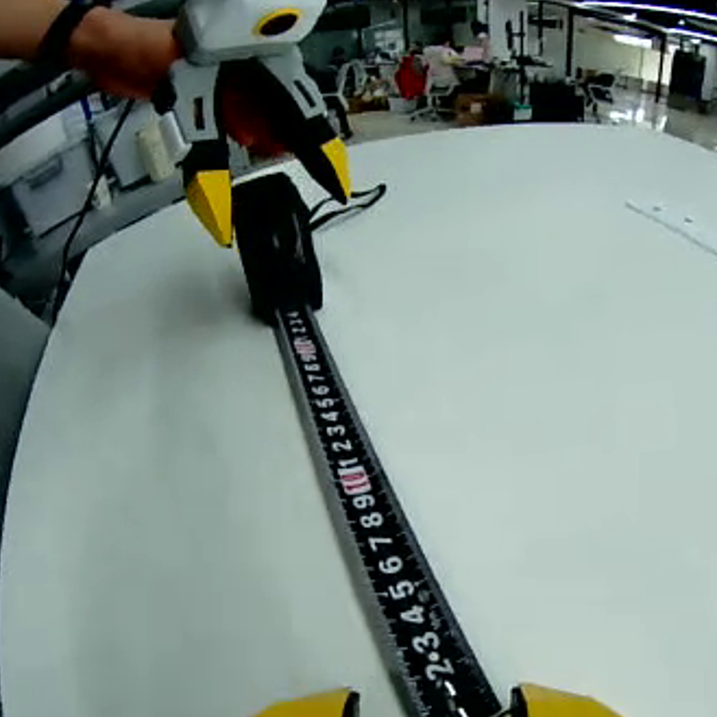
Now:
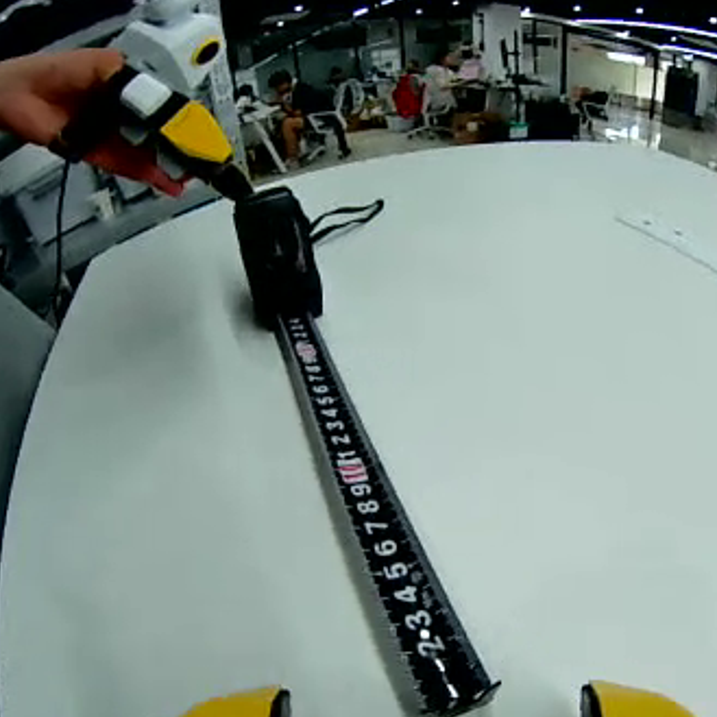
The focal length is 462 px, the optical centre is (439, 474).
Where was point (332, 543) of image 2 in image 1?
[335, 558]
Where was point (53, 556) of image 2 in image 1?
[51, 567]
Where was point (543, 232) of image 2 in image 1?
[551, 218]
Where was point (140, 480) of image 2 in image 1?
[137, 487]
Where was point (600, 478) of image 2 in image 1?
[614, 487]
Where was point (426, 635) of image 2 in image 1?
[434, 657]
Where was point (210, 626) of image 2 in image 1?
[213, 645]
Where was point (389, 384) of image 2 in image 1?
[393, 383]
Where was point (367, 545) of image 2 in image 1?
[370, 563]
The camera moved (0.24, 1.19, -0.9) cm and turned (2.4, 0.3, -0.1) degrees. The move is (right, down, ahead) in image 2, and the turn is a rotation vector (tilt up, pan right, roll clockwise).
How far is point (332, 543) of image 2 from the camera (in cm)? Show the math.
In image 1: (335, 558)
Lens distortion: small
With the camera's turn undone = (335, 558) rotated by (-2.4, -0.3, 0.1) degrees = (331, 578)
Disparity in y = 578 - 543 = 35 px
Pixels from centre = 578 - 474 = 104 px
Depth = (focal length * move down - pixels from centre * move ahead) / disparity = (462 * 1.19 - 104 * (-0.9)) / 35 = (549.78 - (-93.6)) / 35 = 643.38 / 35 = 18.4 cm
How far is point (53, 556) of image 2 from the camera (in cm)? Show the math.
In image 1: (51, 567)
Lens distortion: too large to triangulate
Depth ≈ 18.1 cm
